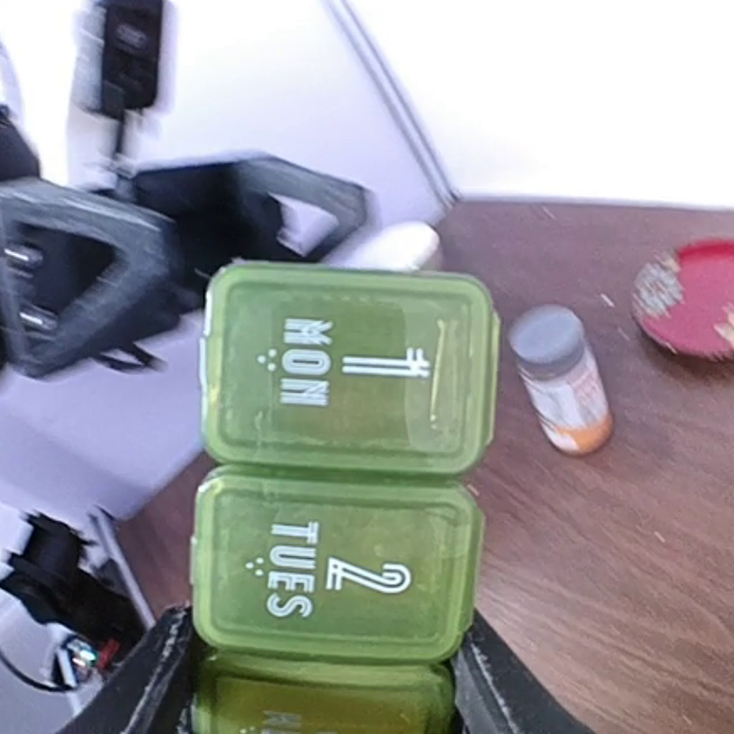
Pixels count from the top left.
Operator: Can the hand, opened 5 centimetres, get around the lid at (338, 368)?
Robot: yes
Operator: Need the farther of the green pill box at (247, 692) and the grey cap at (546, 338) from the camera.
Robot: the grey cap
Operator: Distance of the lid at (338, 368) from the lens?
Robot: 7.4 centimetres
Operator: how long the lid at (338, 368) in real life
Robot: 3.9 centimetres
